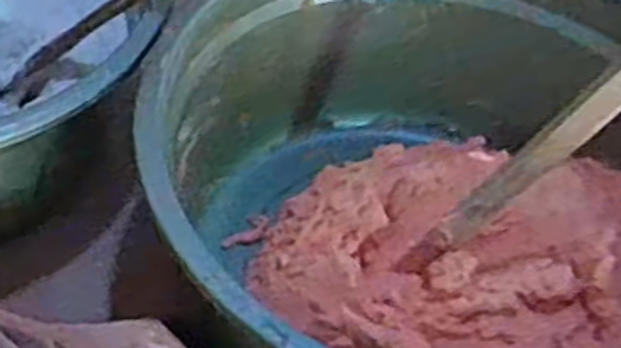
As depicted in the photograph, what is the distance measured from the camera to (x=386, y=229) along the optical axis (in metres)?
0.723

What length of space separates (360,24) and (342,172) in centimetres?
12.4

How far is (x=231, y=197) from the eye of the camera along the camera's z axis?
2.517 feet

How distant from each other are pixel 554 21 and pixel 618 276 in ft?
0.754

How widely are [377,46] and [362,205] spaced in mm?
161

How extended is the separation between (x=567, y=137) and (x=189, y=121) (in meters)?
0.258

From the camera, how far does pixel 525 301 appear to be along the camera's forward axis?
63.3cm

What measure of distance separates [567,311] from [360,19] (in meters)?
0.286

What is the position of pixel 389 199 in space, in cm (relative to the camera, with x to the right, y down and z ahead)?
(5.7, 1.9, 72.6)

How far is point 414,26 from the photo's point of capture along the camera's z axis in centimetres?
80.2

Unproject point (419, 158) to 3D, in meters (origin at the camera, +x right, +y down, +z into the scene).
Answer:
(0.083, -0.011, 0.765)

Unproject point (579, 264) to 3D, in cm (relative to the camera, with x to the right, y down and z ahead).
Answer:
(17.2, 6.0, 64.4)

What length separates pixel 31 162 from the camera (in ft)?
2.186

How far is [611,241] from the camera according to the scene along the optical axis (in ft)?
2.190

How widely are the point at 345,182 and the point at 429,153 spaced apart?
81mm

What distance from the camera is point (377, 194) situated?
725 mm

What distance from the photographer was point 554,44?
2.534 ft

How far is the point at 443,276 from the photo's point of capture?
2.139 feet
